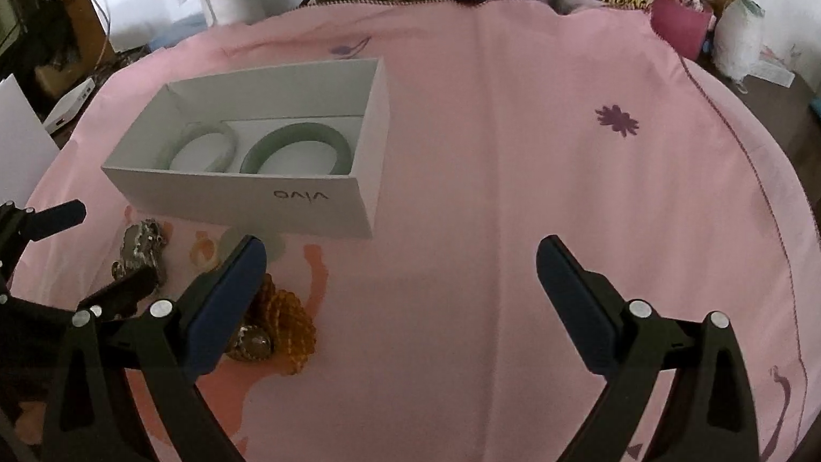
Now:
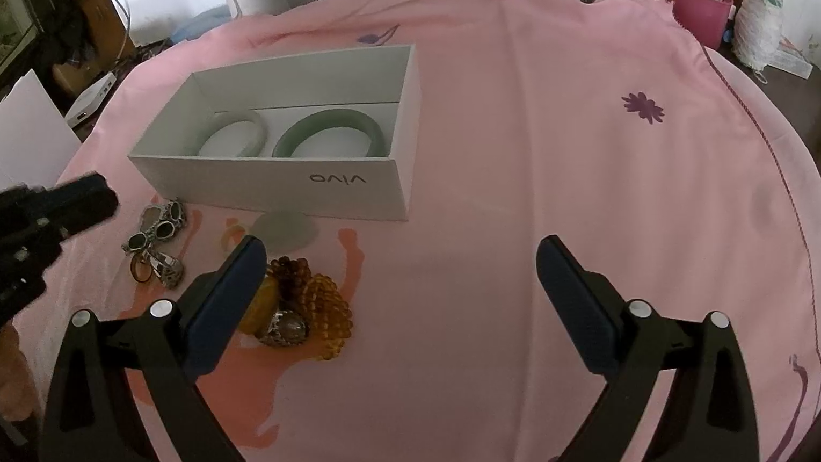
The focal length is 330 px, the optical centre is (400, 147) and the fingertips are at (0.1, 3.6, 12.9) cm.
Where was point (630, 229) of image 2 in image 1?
[600, 245]
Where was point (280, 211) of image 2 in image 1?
[247, 225]
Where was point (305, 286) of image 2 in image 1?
[268, 302]
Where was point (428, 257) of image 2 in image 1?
[392, 275]
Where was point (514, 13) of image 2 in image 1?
[487, 25]
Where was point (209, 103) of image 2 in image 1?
[181, 114]
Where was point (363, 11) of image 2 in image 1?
[335, 22]
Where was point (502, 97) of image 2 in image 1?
[471, 111]
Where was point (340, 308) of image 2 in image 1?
[304, 324]
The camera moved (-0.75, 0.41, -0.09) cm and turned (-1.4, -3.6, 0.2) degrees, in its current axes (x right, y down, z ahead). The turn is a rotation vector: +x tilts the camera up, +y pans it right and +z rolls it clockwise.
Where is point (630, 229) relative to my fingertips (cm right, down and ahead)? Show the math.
Same point in image 1: (600, 245)
Lens distortion: significant, but it mostly cancels in the depth
Without the rotation = (600, 245) rotated by (1.4, 3.6, -0.2) degrees = (628, 239)
Shift in y = 239 − 229 = 10 px
Pixels from centre = 239 − 147 = 92 px
Depth = (focal length × move down − pixels from centre × move ahead) ÷ shift = (330 × 0.41 − 92 × (-0.09)) ÷ 10 = (135.3 − (-8.28)) ÷ 10 = 143.58 ÷ 10 = 14.4 cm
Right of the camera ≈ 12.6 cm
Down from the camera ≈ 4.4 cm
From the fingertips = (right, down, depth) − fingertips = (12.6, 4.4, 14.4) − (0.1, 3.6, 12.9) = (12.5, 0.8, 1.5) cm
If I closed now, would that point be between the fingertips? no
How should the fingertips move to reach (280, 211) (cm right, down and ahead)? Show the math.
Same point in image 1: (247, 225)
Lens distortion: too large to triangulate
Estimated depth ≈ 17.4 cm
Right of the camera ≈ -6.8 cm
Down from the camera ≈ 3.6 cm
From the fingertips = (right, down, depth) − fingertips = (-6.8, 3.6, 17.4) − (0.1, 3.6, 12.9) = (-6.9, 0.0, 4.5) cm
If I closed now, would that point be between the fingertips? no
